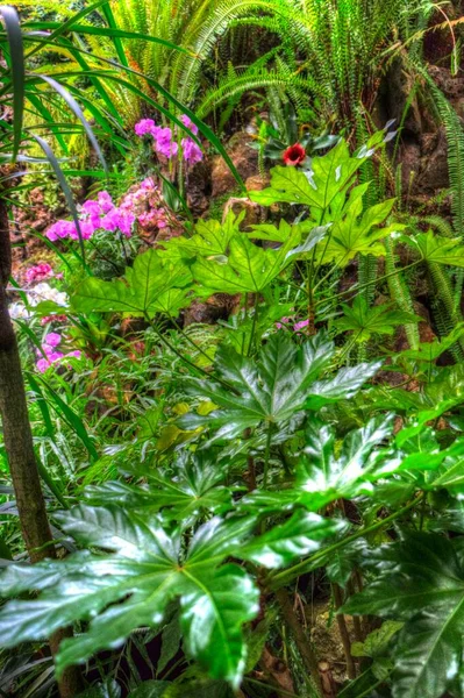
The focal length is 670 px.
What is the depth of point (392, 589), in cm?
84.5
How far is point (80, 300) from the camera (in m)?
1.064
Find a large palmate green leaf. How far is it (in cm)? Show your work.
Position in the image: (273, 384)
Endpoints: (178, 421), (378, 363)
Size in pixels = √((378 − 178)² + (421 − 363)²) = 208 px
Actual size ≈ 31.2 cm
Distance from the camera = focal length × actual size / size in pixels = 670 × 31.2 / 208 = 100.5 cm
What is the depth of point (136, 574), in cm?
72.3
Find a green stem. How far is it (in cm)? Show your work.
Position in the image: (334, 547)
Endpoints: (269, 585), (423, 496)
Size in pixels = √((423 − 269)² + (585 − 496)²) = 178 px
Actual size ≈ 21.7 cm
Distance from the camera = focal length × actual size / size in pixels = 670 × 21.7 / 178 = 81.7 cm
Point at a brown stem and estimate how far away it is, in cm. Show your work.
Position in the image: (300, 638)
Endpoints: (279, 589), (322, 695)
Size in pixels = √((322 − 279)² + (695 − 589)²) = 114 px
Actual size ≈ 16.9 cm
Distance from the camera = focal length × actual size / size in pixels = 670 × 16.9 / 114 = 99.3 cm
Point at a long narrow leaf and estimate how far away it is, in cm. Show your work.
Position in the image: (63, 187)
Endpoints: (36, 135), (84, 262)
Size in pixels = √((84 − 36)² + (262 − 135)²) = 136 px
Actual size ≈ 19.0 cm
Distance from the camera = focal length × actual size / size in pixels = 670 × 19.0 / 136 = 93.6 cm
